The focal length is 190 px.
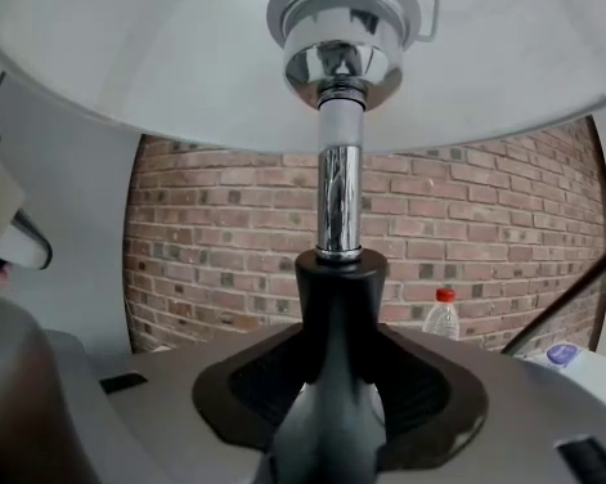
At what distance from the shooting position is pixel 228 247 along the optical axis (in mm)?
549

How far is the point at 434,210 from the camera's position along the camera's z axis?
444mm

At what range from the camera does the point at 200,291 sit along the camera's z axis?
22.45 inches

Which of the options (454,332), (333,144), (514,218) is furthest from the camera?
(514,218)

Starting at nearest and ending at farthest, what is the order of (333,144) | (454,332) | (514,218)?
(333,144) < (454,332) < (514,218)

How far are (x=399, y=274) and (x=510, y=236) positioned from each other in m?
0.400

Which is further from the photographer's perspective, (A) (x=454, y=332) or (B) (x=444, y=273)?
(B) (x=444, y=273)

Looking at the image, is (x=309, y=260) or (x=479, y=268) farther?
(x=479, y=268)

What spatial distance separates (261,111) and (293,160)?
0.435 m

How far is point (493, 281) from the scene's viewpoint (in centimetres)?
41.0

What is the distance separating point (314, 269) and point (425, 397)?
0.199 ft

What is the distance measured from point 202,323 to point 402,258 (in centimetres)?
61.7

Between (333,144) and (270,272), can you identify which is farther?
(270,272)

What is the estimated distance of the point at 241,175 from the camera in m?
0.540

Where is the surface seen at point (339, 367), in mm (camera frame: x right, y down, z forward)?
(14, 56, 77)

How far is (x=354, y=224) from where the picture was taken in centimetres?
7.3

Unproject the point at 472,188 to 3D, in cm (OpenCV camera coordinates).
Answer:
(48.7, -15.2, 41.8)

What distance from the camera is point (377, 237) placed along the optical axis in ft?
1.556

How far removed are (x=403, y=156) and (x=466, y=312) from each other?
0.493m

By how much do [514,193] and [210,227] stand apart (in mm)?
957

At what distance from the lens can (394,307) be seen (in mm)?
468

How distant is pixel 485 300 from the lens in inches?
16.36

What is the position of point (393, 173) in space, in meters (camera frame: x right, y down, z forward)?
(0.237, -0.185, 0.463)
